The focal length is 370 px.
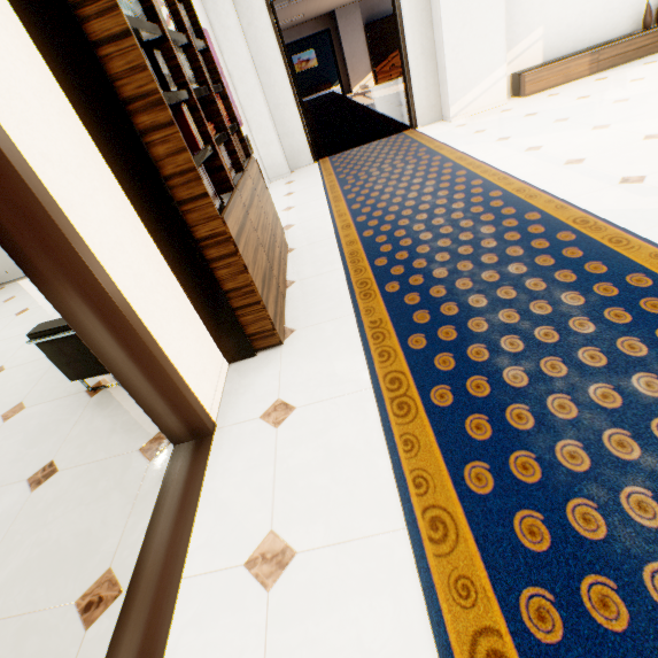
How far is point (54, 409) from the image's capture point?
2770mm

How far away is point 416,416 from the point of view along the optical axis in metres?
1.77

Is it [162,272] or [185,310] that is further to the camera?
[185,310]

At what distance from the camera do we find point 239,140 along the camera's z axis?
337cm

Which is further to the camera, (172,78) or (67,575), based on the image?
(172,78)

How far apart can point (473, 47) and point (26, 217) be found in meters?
7.02

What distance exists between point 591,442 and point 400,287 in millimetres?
1544

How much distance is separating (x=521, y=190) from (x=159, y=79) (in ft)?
10.1

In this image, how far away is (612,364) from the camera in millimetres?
1685

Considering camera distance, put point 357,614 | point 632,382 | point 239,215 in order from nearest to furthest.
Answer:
point 357,614, point 632,382, point 239,215

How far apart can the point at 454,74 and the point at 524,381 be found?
20.7 feet

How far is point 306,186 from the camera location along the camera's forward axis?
580cm

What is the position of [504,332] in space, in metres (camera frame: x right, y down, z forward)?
(0.97, 0.02, 2.04)

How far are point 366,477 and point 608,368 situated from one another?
1200 millimetres

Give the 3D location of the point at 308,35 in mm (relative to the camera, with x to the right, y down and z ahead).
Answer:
(-888, -12612, 15471)

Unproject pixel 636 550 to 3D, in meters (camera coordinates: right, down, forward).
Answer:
(0.95, 0.68, 1.15)

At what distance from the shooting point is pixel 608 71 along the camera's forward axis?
604cm

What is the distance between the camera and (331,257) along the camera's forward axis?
346 cm

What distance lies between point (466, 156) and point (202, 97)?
337cm

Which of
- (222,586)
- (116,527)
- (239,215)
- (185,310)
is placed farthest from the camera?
(239,215)

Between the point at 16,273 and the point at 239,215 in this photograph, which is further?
the point at 16,273

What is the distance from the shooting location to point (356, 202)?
446cm

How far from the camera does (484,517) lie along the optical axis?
1.35 m
